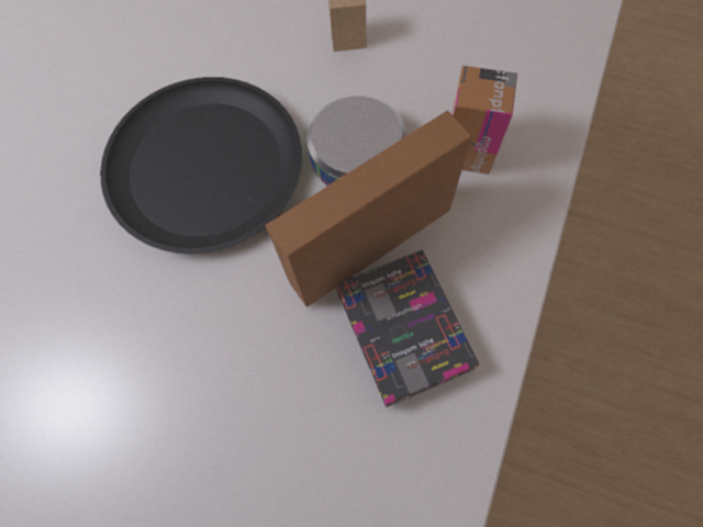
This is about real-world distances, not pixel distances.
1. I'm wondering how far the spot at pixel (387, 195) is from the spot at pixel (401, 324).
108 millimeters
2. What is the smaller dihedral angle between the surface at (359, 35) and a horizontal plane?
90°
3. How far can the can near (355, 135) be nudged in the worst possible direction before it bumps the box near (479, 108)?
34 millimeters
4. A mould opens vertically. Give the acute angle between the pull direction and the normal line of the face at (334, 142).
0°
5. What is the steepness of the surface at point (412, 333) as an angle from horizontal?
0°
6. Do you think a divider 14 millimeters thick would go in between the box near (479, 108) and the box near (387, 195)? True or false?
true
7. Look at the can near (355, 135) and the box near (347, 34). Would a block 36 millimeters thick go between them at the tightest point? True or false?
true
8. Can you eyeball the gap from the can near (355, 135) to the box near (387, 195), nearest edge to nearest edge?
24 millimeters
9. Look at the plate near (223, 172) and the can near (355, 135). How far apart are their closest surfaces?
6 millimeters
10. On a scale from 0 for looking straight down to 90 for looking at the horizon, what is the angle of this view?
21°
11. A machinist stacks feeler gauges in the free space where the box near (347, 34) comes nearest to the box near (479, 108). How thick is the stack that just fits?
121 millimeters
